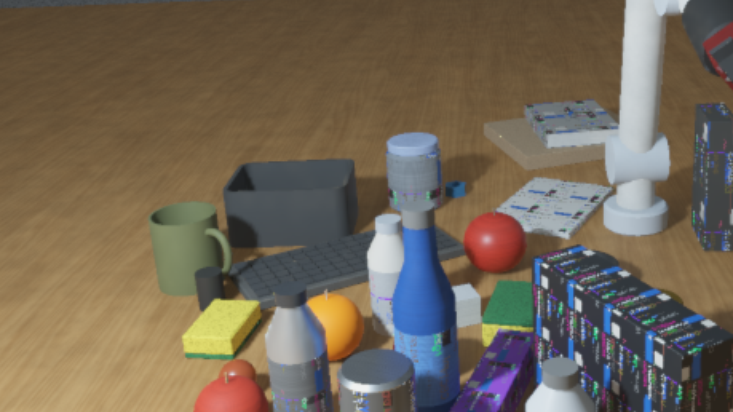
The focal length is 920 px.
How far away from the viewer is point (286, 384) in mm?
876

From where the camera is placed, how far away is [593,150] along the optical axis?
1.592 metres

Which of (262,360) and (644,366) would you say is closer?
(644,366)

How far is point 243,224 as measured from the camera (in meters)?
1.353

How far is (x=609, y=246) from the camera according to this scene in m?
1.262

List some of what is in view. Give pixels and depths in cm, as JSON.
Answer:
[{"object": "book", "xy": [554, 205], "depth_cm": 139.6}, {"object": "box", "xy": [489, 400], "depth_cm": 87.8}]

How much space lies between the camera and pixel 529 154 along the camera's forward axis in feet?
5.187

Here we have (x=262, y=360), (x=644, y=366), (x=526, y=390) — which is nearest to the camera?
(x=644, y=366)

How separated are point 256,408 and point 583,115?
100.1 centimetres

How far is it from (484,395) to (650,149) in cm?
53.0

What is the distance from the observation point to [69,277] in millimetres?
1326

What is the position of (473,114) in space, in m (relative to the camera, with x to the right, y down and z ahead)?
(0.227, -0.195, 1.935)

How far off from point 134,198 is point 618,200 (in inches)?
31.82

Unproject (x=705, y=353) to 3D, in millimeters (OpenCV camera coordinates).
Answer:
(264, 116, 702)

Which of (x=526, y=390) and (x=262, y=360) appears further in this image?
(x=262, y=360)

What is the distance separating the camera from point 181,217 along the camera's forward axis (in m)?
1.284

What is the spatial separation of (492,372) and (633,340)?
0.202 metres

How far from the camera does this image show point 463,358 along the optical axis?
1.026 metres
